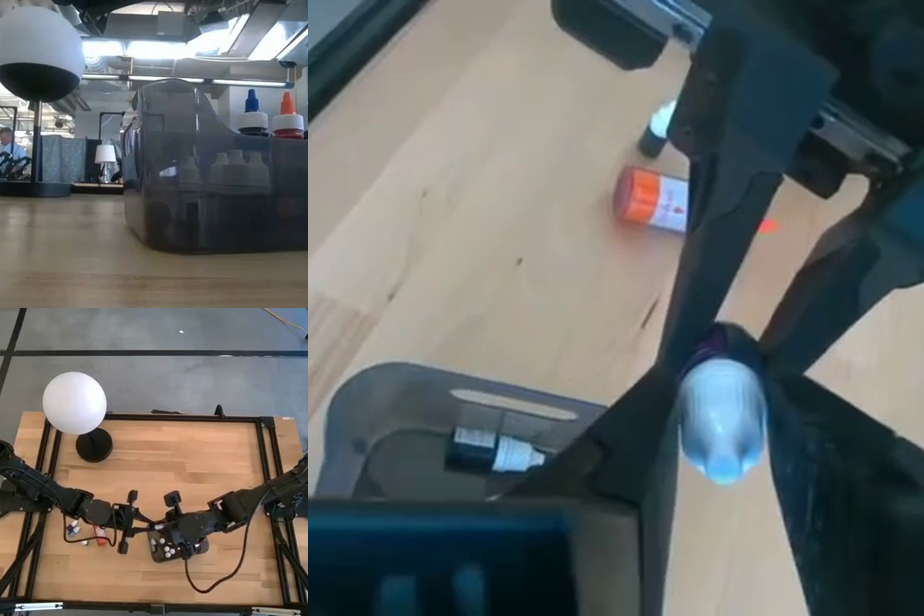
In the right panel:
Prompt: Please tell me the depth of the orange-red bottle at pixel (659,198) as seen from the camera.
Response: The orange-red bottle at pixel (659,198) appears at a camera distance of 373 mm.

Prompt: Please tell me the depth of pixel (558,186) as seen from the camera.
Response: Pixel (558,186) appears at a camera distance of 388 mm.

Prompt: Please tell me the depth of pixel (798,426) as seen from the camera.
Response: Pixel (798,426) appears at a camera distance of 83 mm.

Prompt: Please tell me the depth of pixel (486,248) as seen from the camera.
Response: Pixel (486,248) appears at a camera distance of 352 mm.

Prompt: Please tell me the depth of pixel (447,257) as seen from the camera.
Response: Pixel (447,257) appears at a camera distance of 342 mm.

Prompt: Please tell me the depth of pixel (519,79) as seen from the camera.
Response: Pixel (519,79) appears at a camera distance of 418 mm.

